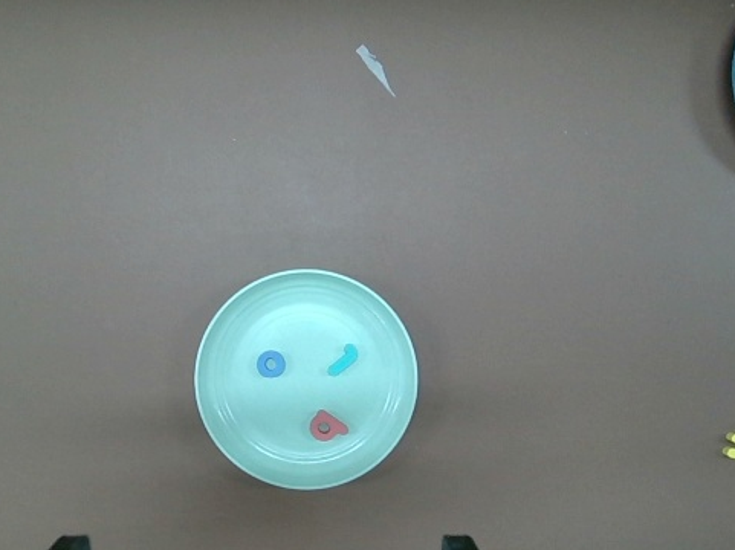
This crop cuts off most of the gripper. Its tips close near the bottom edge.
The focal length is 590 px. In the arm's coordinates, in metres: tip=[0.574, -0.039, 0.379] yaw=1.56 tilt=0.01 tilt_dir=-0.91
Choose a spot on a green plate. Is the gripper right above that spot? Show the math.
Green plate: pixel (306, 362)
Going straight down, the gripper lands at: (298, 353)
Offset right in the image ≈ 0.006 m
Offset up in the image ≈ -0.009 m
Image right, in the arm's axes = (cos(yaw), sin(yaw)) = (cos(1.56), sin(1.56)) = (0.011, 1.000)
Image up, in the arm's axes = (-sin(yaw), cos(yaw)) = (-1.000, 0.011)
Move = offset right × image right + offset up × image up = 0.006 × (0.011, 1.000) + (-0.009) × (-1.000, 0.011) = (0.009, 0.006) m
Target = tip + move = (0.574, -0.039) + (0.009, 0.006) = (0.583, -0.033) m
Length of the move = √(0.009² + 0.006²) = 0.011 m
Lined up (within 0.02 m)? 0.011 < 0.02, so yes
